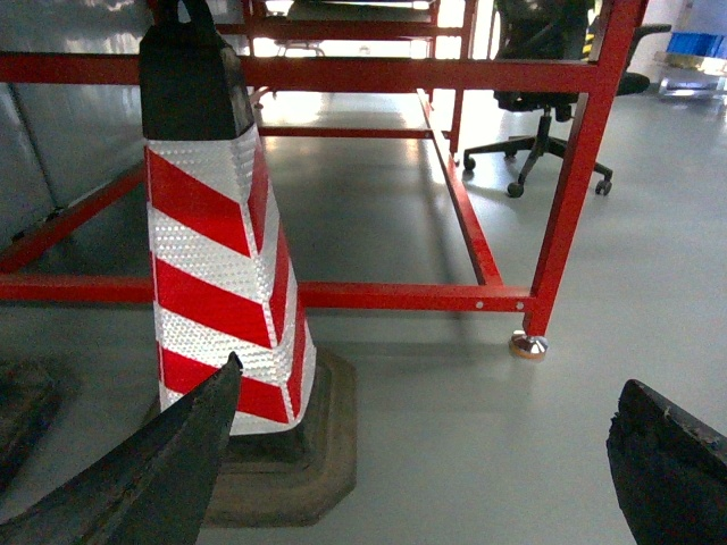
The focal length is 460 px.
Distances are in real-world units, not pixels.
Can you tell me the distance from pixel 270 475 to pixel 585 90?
746mm

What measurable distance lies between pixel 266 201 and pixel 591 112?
20.29 inches

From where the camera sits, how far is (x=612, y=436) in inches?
3.86

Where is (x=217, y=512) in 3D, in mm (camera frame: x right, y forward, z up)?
(-215, 633, -324)

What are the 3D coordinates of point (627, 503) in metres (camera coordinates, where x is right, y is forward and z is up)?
(0.052, 0.092, -0.046)

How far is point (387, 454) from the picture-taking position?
0.748 meters

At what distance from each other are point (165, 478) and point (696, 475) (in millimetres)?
85

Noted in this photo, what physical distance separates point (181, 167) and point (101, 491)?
19.21 inches

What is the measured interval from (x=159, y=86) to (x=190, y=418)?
485mm

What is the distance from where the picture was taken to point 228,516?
0.634 metres

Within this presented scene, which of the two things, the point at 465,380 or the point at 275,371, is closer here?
the point at 275,371

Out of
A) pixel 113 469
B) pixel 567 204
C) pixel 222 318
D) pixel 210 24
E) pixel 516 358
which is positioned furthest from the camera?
pixel 516 358

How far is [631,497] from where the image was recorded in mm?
90

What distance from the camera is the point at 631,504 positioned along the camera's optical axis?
9.1 centimetres

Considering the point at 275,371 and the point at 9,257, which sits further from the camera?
the point at 9,257

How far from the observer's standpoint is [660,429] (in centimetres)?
8.1

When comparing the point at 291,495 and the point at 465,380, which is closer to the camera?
the point at 291,495

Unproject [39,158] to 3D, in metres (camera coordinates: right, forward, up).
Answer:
(-0.925, 1.259, 0.343)

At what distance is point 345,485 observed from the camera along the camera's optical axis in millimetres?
674

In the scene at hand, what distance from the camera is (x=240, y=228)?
52.6 cm

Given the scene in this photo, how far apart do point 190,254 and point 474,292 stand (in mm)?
556

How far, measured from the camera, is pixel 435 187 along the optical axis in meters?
1.783

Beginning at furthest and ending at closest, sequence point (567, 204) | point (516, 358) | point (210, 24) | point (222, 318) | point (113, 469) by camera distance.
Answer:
point (516, 358), point (567, 204), point (222, 318), point (210, 24), point (113, 469)
